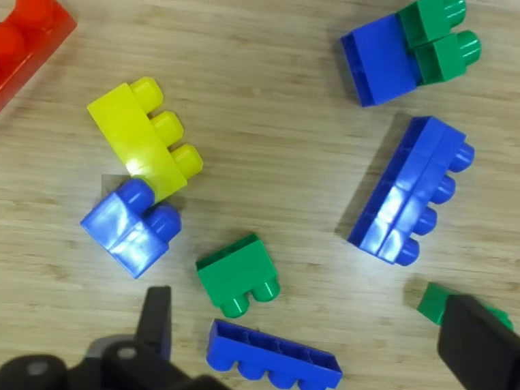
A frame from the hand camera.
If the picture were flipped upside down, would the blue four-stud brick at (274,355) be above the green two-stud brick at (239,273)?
yes
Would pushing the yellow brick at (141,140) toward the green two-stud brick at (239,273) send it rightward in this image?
yes
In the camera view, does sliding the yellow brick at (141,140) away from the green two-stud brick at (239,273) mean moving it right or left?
left
